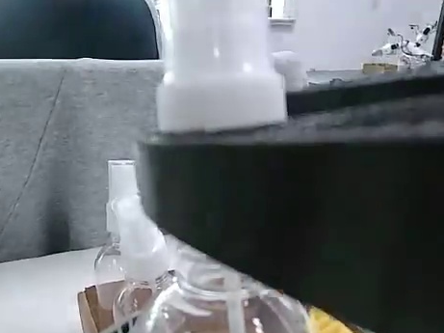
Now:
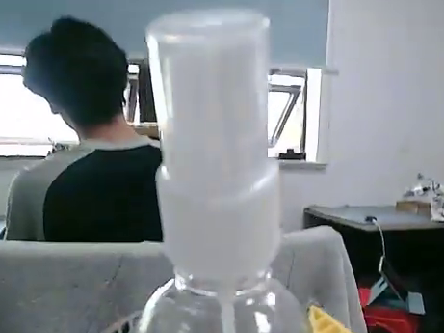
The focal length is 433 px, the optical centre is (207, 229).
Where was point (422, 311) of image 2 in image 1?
hidden
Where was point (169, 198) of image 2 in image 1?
moved
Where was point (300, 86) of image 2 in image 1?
out of view
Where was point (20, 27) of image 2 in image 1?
out of view
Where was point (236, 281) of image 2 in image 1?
moved
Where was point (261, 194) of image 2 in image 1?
moved
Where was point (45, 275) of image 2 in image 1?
out of view
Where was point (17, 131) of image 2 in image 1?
out of view
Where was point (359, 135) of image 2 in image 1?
out of view
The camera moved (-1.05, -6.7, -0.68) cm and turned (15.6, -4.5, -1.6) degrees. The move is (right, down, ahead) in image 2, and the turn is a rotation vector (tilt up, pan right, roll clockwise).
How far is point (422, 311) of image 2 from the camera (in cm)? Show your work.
In image 1: hidden, so can't triangulate
Estimated depth ≈ 184.9 cm
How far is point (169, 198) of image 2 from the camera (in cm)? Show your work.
In image 1: it moved, so can't triangulate
Estimated depth ≈ 8.8 cm
